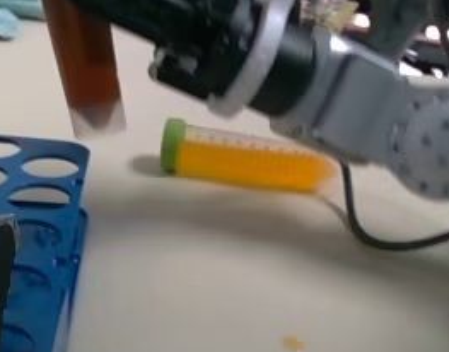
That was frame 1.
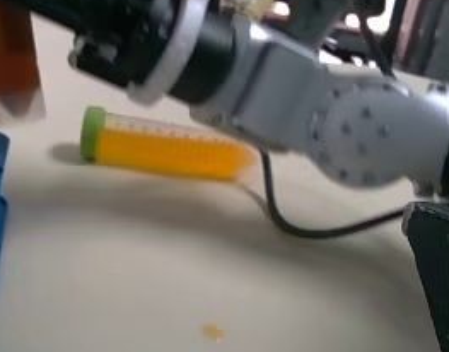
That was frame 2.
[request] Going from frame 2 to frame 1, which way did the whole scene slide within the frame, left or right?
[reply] Right
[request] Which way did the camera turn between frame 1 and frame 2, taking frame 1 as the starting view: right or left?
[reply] Right
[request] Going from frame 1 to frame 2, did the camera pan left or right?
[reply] Right
